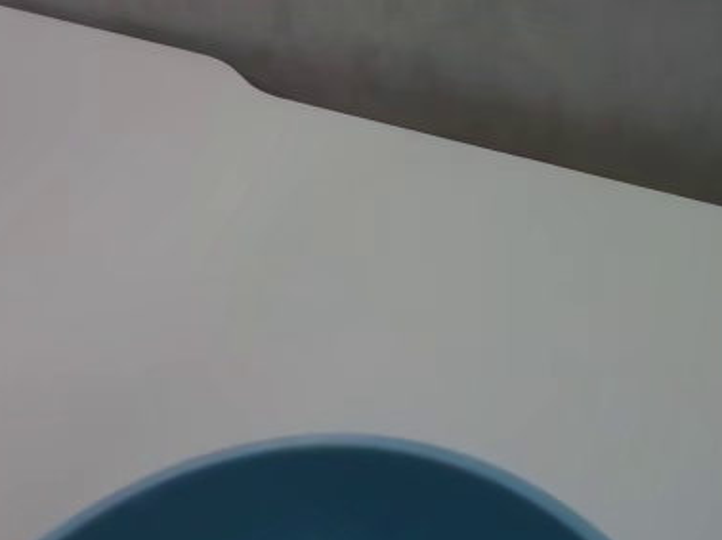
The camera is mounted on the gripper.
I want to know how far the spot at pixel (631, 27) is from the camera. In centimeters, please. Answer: about 55.4 cm
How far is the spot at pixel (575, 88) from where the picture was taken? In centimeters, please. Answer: about 59.1 cm
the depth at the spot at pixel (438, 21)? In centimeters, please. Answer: about 60.4 cm
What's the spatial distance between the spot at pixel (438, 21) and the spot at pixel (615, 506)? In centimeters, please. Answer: about 30.4 cm
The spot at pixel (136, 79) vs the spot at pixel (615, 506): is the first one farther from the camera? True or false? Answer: true
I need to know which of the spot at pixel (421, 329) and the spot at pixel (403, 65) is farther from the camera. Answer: the spot at pixel (403, 65)
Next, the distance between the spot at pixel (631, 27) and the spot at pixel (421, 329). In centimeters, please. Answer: about 19.7 cm
